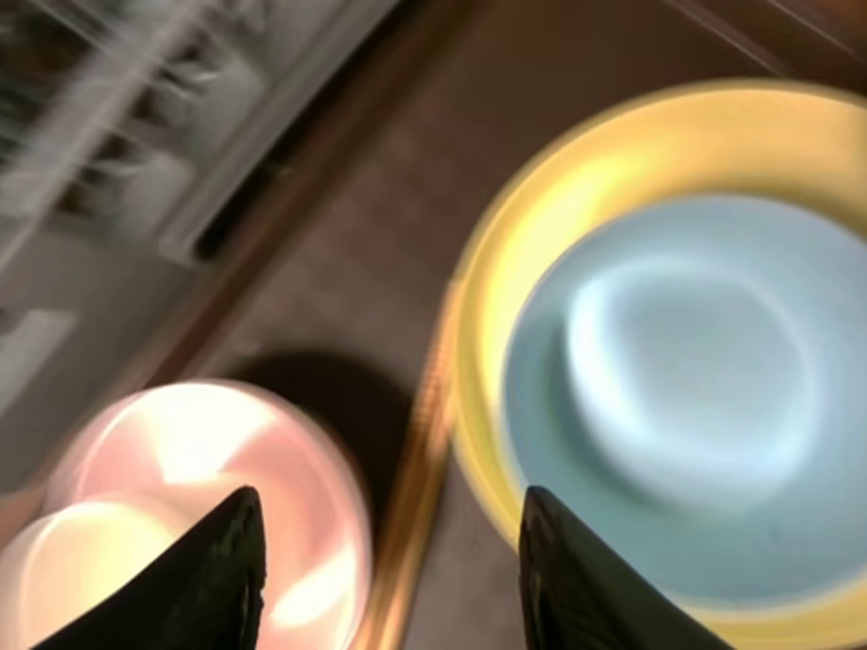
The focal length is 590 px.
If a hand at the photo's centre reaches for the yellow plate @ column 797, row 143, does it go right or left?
Right.
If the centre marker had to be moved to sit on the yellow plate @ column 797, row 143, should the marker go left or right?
Right.
